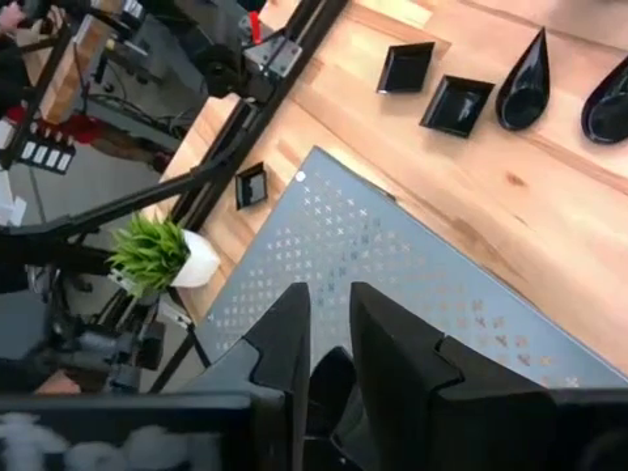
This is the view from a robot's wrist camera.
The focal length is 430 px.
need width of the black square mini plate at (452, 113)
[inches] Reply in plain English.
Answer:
The width across the black square mini plate at (452, 113) works out to 2.0 in.
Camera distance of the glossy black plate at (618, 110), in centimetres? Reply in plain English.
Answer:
From where the picture was taken, the glossy black plate at (618, 110) is about 36.1 cm away.
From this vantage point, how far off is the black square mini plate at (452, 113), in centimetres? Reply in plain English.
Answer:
The camera is separated from the black square mini plate at (452, 113) by 45.9 cm.
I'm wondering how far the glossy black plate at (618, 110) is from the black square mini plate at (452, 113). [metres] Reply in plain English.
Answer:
The vector from the black square mini plate at (452, 113) to the glossy black plate at (618, 110) has a length of 0.148 m.
